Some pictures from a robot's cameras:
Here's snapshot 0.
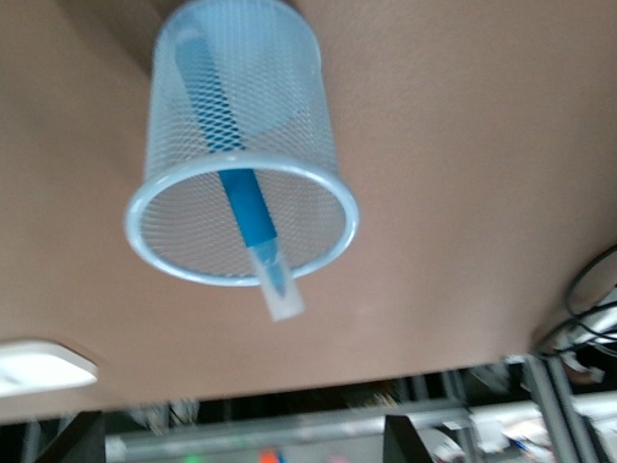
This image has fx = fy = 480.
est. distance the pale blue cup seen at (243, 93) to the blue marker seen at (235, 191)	4 cm
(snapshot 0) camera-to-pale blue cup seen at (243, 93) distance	17 cm
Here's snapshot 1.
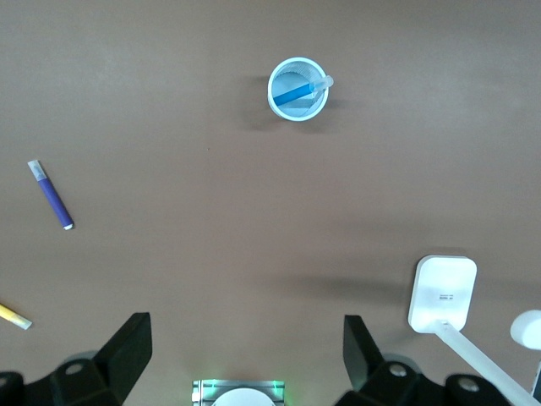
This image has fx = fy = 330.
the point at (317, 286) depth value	65 cm
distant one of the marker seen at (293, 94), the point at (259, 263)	the point at (259, 263)
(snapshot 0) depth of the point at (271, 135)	16 cm
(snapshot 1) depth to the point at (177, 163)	58 cm
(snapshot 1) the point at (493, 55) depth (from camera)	57 cm
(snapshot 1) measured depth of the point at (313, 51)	56 cm
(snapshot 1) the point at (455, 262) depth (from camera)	65 cm
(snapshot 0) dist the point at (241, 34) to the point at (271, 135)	6 cm
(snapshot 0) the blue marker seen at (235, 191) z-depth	20 cm
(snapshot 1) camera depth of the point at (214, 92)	56 cm
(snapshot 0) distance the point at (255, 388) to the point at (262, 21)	65 cm
